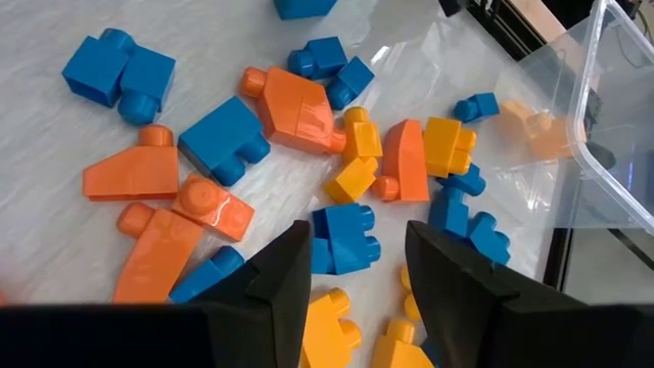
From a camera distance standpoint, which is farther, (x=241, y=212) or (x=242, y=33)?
(x=242, y=33)

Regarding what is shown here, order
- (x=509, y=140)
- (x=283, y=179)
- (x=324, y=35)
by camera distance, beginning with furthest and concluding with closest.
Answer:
1. (x=509, y=140)
2. (x=324, y=35)
3. (x=283, y=179)

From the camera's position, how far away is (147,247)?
9.60 inches

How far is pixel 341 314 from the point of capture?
12.08 inches

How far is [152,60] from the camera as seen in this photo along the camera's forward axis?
0.27 m

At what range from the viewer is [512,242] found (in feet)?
1.53

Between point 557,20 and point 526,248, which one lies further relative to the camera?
point 557,20

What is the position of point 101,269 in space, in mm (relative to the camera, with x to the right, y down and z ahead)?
(-174, 66, 256)

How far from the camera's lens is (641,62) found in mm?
445

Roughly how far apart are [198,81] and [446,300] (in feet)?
1.02

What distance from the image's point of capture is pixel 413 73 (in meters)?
0.45

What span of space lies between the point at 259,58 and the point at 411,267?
0.31 meters

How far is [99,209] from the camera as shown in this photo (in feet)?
0.86

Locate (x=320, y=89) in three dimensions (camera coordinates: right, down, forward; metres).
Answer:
(-0.005, -0.097, 0.338)

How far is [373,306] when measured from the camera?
35.1cm

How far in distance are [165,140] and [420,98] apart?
321 millimetres

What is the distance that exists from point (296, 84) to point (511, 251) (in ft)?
1.22

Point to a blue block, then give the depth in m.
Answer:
[342, 240], 0.314 m
